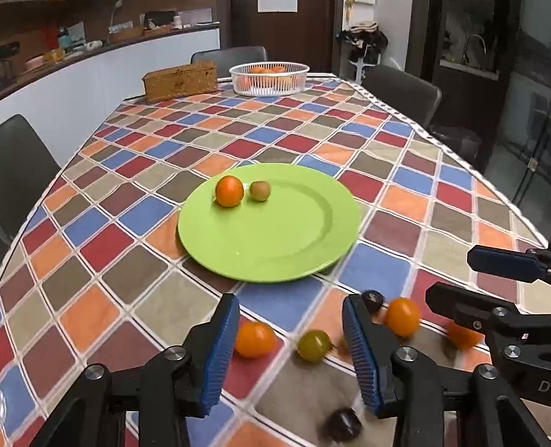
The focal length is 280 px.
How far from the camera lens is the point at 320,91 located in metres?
0.846

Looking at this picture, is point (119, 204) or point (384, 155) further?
point (384, 155)

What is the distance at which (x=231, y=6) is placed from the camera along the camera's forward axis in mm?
1745

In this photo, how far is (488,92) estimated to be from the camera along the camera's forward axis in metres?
1.756

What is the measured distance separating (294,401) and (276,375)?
27 mm

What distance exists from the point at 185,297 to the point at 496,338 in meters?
0.259

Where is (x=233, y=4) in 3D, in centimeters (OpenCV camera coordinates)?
(-36.2, -174.7, 174.0)

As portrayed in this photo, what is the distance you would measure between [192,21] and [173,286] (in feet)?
6.800

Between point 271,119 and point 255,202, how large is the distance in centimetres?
33.8

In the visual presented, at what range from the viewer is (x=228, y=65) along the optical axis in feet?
3.681

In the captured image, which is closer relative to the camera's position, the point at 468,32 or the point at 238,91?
the point at 238,91

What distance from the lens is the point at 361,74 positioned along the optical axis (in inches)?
75.19

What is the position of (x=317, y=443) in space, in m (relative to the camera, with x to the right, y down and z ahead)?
(0.028, 0.162, 0.161)

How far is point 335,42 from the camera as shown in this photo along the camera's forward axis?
1952mm

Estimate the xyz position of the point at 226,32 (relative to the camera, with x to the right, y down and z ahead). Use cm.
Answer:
(-39.0, -145.9, 178.2)

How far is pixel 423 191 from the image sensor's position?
1.313ft

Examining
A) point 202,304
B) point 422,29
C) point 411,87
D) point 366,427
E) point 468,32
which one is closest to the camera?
point 366,427

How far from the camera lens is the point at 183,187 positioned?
0.416m

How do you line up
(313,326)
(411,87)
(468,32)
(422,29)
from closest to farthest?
1. (313,326)
2. (411,87)
3. (422,29)
4. (468,32)

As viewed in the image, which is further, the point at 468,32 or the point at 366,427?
the point at 468,32

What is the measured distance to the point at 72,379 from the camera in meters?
0.187

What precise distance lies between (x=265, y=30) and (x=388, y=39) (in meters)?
0.993

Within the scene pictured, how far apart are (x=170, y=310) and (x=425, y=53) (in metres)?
2.102
